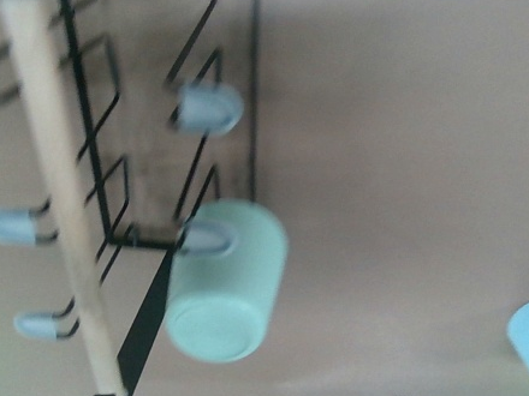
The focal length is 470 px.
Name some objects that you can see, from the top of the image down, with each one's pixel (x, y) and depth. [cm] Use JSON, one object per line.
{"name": "light blue cup", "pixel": [203, 108], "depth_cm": 19.7}
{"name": "light blue cup", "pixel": [223, 294], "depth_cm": 26.4}

